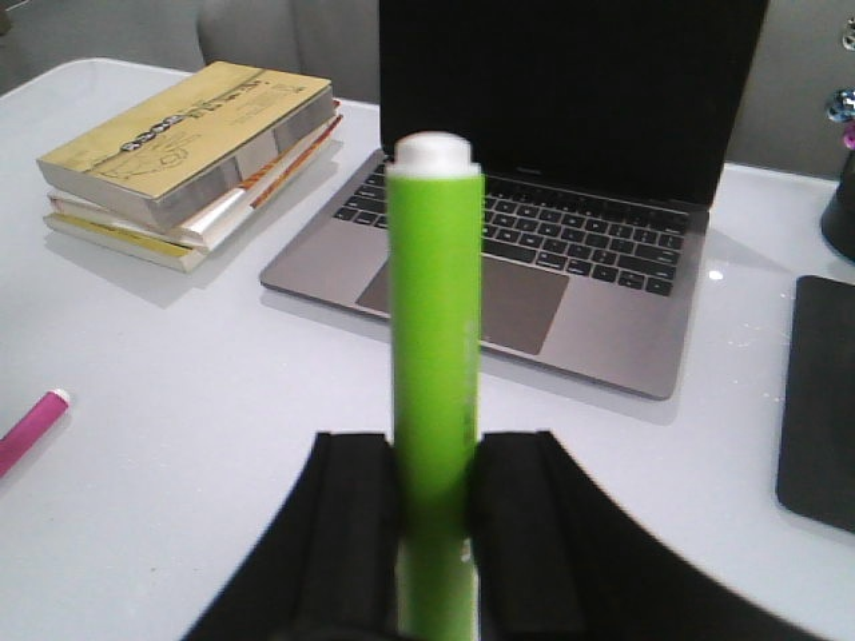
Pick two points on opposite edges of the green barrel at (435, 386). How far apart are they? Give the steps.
True size ≈ 1.4 cm
Edge pixels: (393, 386), (477, 386)
Size in the image = 477 − 393 = 84 px
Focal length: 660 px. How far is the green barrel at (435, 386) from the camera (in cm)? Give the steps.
Distance from the camera = focal length × true size ÷ size in the image = 660 × 1.4 ÷ 84 = 11.0 cm
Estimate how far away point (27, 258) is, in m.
0.540
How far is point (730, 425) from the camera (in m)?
0.394
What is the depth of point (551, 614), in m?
0.075
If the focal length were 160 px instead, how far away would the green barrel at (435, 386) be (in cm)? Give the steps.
Distance from the camera = focal length × true size ÷ size in the image = 160 × 1.4 ÷ 84 = 2.7 cm
